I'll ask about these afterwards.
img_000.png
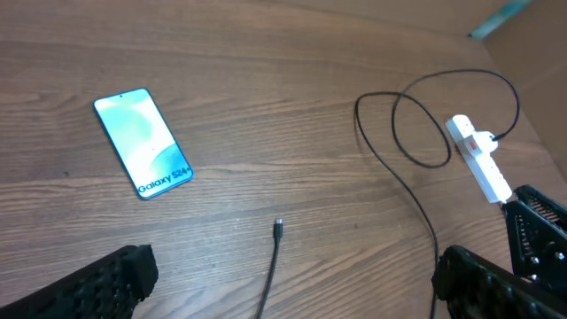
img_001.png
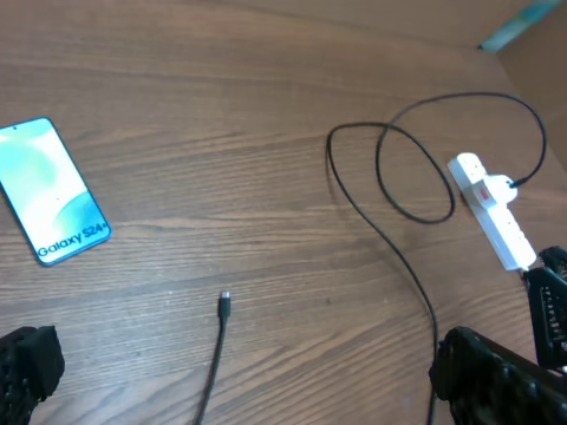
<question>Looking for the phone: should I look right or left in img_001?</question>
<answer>left</answer>
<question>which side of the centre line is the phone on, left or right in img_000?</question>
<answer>left</answer>
